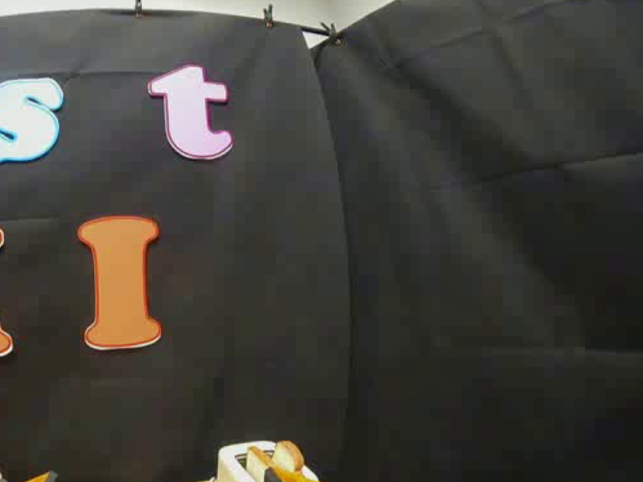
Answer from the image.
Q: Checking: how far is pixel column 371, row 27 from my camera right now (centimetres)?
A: It's 104.1 centimetres away.
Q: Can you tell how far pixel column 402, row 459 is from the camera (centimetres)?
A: Maybe 85.4 centimetres.
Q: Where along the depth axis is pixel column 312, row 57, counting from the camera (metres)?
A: 1.175 metres.
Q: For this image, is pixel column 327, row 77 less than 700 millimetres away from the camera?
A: No
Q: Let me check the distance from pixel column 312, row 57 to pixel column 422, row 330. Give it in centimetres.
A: It's about 91.4 centimetres.
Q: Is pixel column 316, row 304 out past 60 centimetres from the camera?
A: Yes
